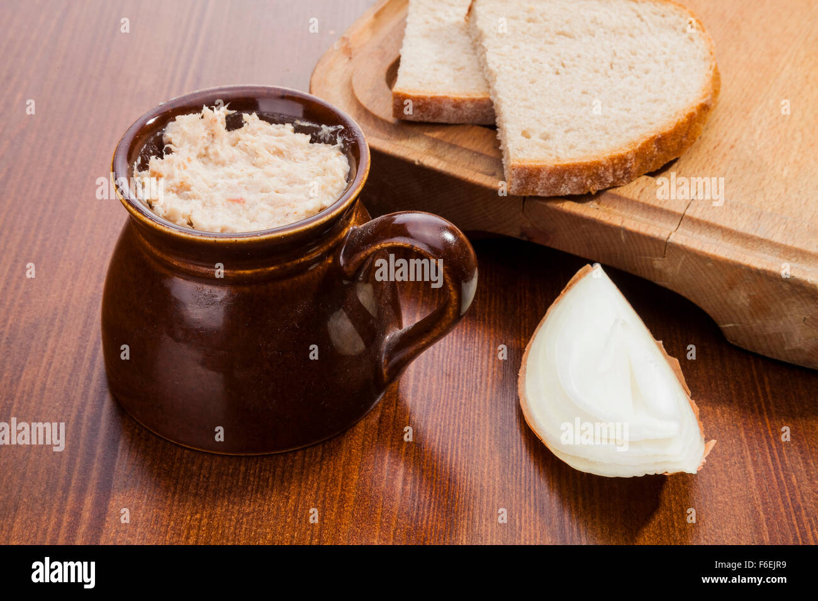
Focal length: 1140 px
- What length does the pot rim have? (in centimetres) Roughly is fine. Leave out the unit.
= 8
- What length does the white spread in pot located at [240, 174] have? (in centimetres) Roughly is fine. Leave out the unit.
= 7
- Give me the width of the glazed brown jug, please. (in centimetres) Roughly is fine. Leave out the unit.
= 12
- Wider than 3cm? I mean the onion half. Answer yes or no.
= yes
- For the onion half and the pot rim, which is farther from the camera?
= onion half
- From this vantage point, how far off is the glazed brown jug? (in centimetres) Roughly is fine. Leave out the unit.
= 35
